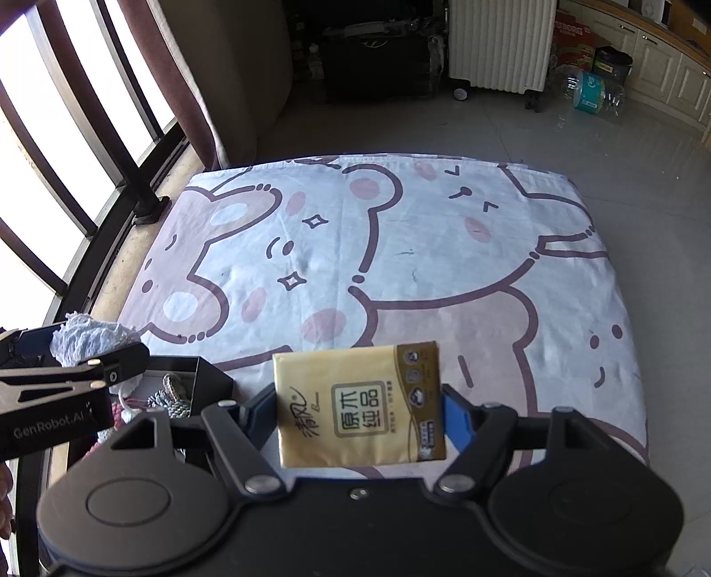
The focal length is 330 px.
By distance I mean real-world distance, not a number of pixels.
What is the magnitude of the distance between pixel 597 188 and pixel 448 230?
2.085 ft

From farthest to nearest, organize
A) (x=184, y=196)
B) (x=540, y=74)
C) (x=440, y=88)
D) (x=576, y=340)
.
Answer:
(x=440, y=88)
(x=540, y=74)
(x=184, y=196)
(x=576, y=340)

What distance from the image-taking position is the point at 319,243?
41.6 cm

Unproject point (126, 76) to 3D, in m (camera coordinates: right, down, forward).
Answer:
(-0.495, -0.487, 0.424)

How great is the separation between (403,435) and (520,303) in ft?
0.933

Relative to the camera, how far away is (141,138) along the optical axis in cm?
55.5

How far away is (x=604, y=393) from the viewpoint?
0.282 meters

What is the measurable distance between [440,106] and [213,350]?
997mm

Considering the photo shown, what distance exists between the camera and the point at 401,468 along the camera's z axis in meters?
0.270

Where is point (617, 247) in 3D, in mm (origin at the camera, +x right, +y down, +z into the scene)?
(588, -141, 588)

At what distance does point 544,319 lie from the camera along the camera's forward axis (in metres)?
0.332

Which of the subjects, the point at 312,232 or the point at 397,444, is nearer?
the point at 397,444

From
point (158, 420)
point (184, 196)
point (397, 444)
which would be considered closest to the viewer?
point (158, 420)

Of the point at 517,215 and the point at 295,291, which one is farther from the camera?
the point at 517,215

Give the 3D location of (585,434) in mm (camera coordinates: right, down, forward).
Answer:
(60, 34, 70)

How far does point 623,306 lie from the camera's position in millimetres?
334

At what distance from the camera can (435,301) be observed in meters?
0.357

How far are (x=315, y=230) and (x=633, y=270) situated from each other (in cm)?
67.9

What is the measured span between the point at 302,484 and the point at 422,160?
505mm

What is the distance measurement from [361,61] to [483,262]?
33.25 inches

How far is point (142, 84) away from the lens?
494 mm

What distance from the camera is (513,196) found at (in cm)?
43.3

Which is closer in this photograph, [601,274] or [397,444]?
[397,444]
